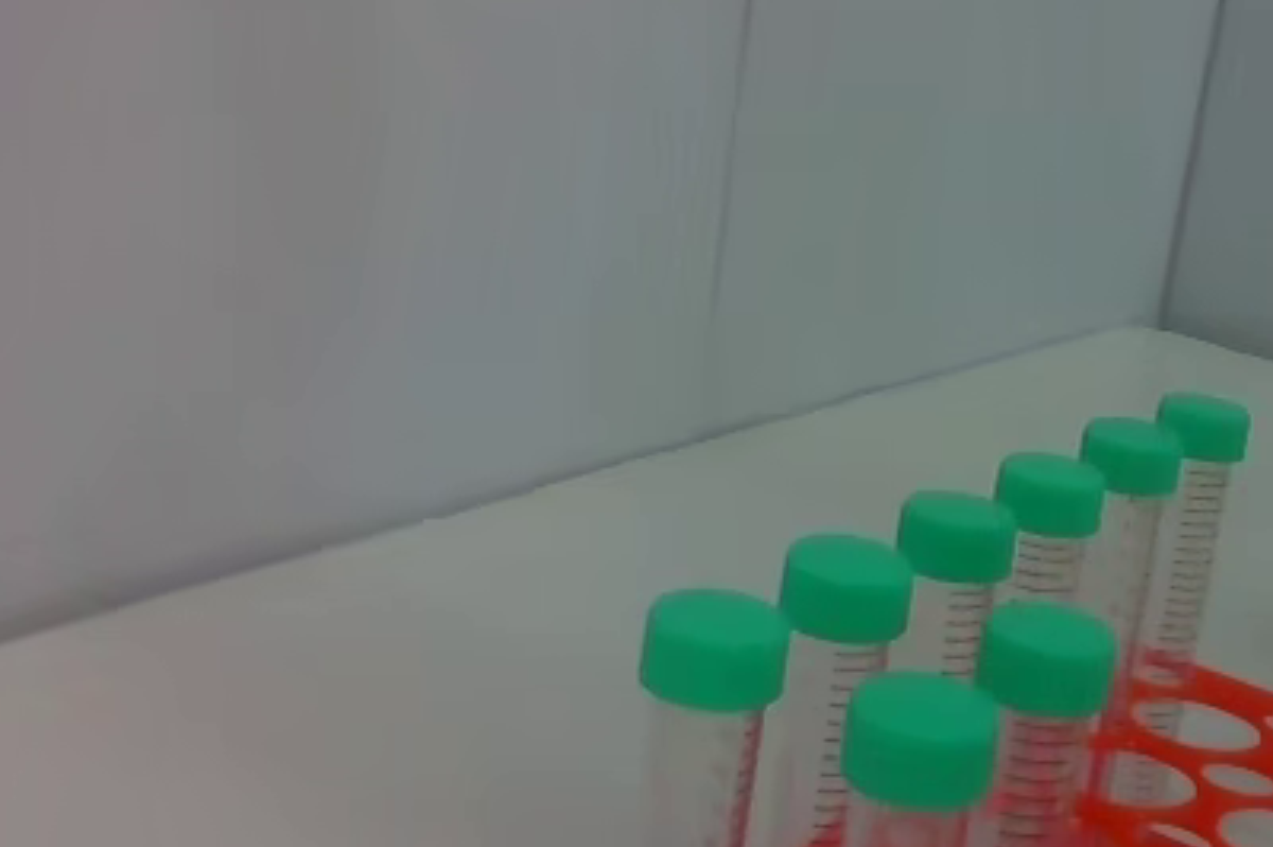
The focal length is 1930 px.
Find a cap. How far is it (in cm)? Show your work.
Position in the image: (711, 657)
Edges: (643, 641), (785, 659)
Size in the image = √((785 − 643)² + (659 − 641)²) = 143 px
Physical size ≈ 2.1 cm
Depth = focal length × physical size / size in the image = 1930 × 2.1 / 143 = 28.3 cm
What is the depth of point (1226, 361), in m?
0.969
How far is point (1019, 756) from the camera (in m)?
0.303
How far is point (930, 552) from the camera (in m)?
0.339
